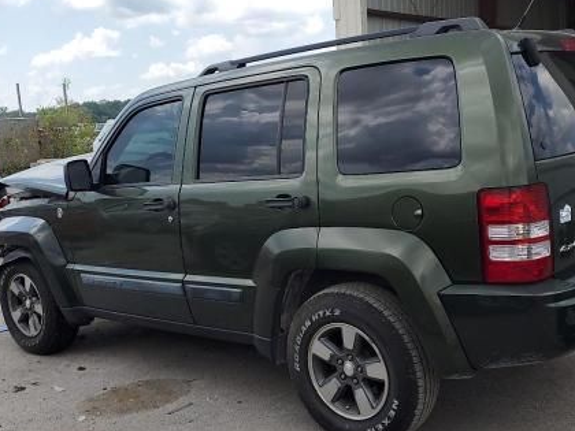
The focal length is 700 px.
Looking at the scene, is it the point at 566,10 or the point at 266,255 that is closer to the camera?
the point at 266,255

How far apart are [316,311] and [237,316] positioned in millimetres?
621

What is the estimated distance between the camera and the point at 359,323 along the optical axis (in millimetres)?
3283

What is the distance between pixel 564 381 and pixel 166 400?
2.40m

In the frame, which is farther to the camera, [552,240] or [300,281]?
[300,281]

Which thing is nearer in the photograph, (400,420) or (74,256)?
(400,420)

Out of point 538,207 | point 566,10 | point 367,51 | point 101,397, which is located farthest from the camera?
point 566,10

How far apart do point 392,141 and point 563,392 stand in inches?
73.2

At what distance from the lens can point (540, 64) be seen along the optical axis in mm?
3207

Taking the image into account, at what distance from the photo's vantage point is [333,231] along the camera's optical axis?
3.37 meters

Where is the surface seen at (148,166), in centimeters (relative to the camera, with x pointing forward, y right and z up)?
(443, -85, 30)

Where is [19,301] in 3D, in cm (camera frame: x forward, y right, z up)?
(551, -204, -66)

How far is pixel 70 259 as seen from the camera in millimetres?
4980

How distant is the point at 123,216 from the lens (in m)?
4.49

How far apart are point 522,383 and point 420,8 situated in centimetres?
1292

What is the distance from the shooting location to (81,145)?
59.9 ft

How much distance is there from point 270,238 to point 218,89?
1.00 meters

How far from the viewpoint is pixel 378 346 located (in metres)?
3.26

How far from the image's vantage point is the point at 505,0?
64.6ft

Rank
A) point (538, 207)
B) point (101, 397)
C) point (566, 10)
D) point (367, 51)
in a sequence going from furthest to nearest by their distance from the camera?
point (566, 10) → point (101, 397) → point (367, 51) → point (538, 207)

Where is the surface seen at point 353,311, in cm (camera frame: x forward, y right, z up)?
(330, 31, -45)

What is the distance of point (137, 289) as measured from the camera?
14.6 feet

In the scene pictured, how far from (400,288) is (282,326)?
846 mm
